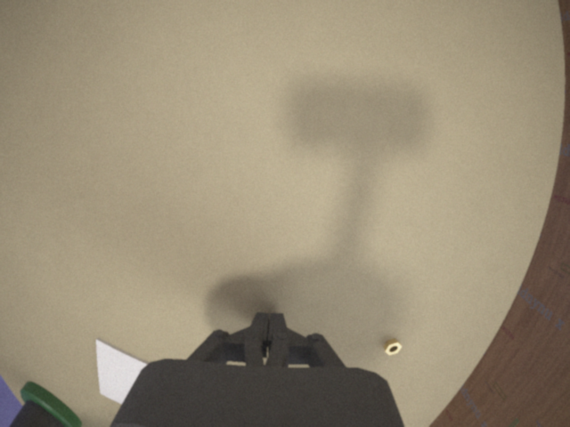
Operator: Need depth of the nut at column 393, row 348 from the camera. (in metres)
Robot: 0.150 m
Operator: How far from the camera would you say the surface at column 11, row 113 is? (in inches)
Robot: 3.9 in
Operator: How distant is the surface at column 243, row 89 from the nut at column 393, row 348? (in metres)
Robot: 0.170 m
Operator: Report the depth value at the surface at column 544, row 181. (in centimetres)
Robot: 12.2 cm
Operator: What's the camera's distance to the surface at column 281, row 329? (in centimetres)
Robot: 12.2 cm
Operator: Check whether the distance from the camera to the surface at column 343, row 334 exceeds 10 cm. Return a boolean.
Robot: True
